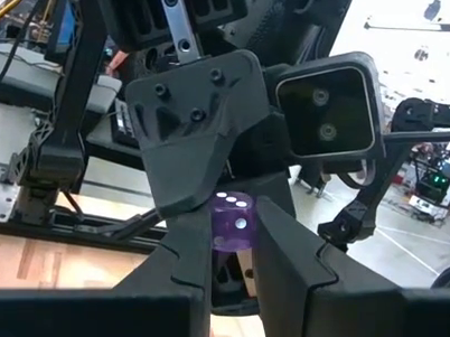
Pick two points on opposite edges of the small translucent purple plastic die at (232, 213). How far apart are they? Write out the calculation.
Real size ≈ 1.6 cm
Opposite edges: (232, 192), (232, 251)
Apparent size = 251 - 192 = 59 px
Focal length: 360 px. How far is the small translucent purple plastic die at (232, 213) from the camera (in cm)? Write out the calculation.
Distance from the camera = focal length × real size / apparent size = 360 × 1.6 / 59 = 9.8 cm
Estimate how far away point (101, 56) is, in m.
0.489
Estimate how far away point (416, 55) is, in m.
4.325
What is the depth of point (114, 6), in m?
0.159
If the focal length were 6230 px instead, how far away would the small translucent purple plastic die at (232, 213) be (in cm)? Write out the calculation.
Distance from the camera = focal length × real size / apparent size = 6230 × 1.6 / 59 = 168.9 cm
